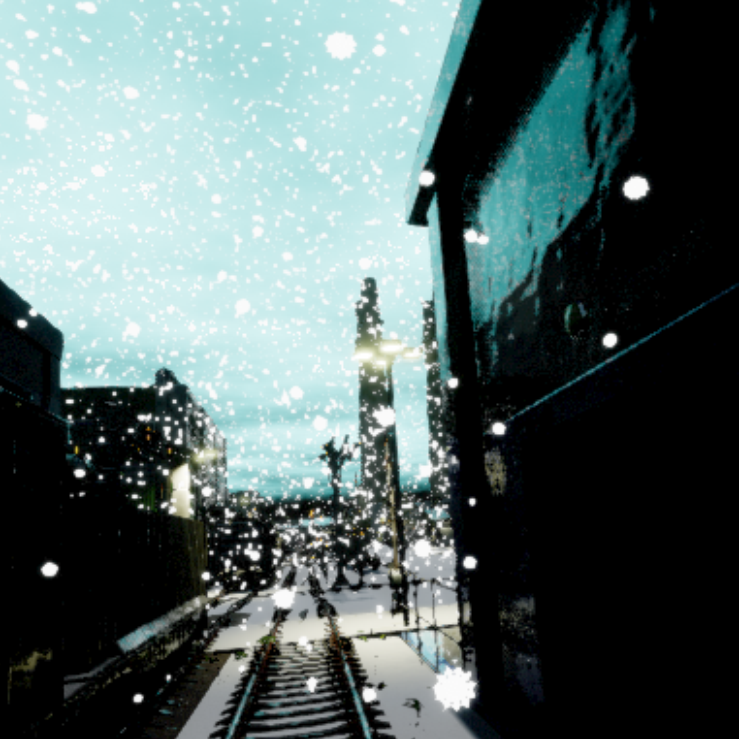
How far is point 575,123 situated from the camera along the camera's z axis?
7670mm

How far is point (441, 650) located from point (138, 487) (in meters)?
33.3

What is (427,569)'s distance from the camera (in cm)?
5108

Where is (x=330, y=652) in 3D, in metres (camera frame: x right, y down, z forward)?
(-1.10, 8.07, 17.03)

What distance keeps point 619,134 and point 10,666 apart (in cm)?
821

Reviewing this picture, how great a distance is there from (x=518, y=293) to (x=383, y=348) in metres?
12.7

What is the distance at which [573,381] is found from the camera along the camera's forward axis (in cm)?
769

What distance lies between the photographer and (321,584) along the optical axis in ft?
143

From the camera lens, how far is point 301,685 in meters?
13.3

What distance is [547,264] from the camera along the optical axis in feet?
27.8

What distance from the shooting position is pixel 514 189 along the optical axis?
384 inches

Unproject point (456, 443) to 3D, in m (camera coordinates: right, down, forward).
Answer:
(1.67, 1.42, 11.56)

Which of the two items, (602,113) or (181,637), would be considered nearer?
(602,113)

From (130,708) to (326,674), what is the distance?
13.7ft

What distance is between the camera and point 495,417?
10.8m

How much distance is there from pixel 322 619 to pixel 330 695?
1270 centimetres

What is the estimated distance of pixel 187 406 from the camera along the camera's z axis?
46.5 meters

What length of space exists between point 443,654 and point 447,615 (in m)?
6.73

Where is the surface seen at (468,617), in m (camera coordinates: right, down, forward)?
(1.83, 4.60, 10.90)
